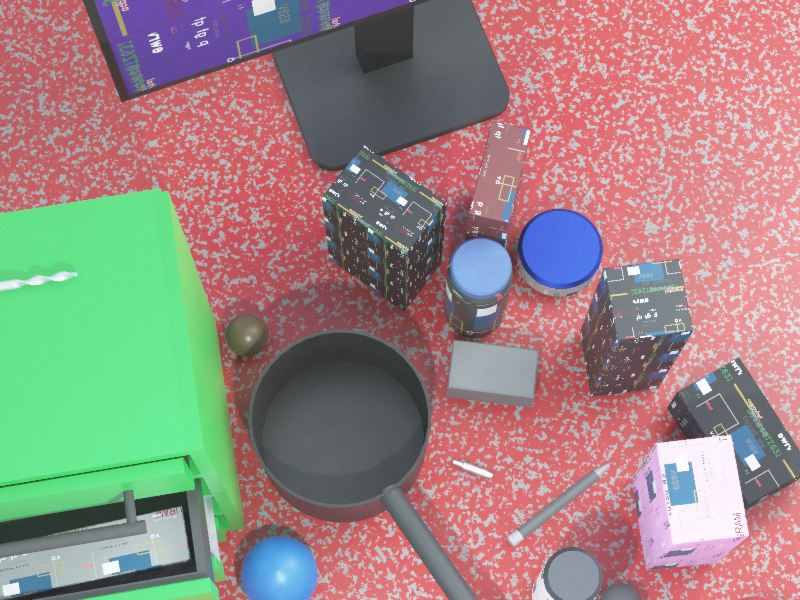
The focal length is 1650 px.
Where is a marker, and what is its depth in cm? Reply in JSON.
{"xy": [557, 505], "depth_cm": 159.2}
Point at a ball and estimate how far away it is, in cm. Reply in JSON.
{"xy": [247, 335], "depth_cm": 161.1}
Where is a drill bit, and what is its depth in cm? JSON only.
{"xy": [35, 280], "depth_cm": 128.7}
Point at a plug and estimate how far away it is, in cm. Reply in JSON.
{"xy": [473, 469], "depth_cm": 160.5}
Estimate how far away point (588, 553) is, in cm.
145.8
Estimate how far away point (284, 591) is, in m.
1.513
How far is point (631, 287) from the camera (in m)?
1.456
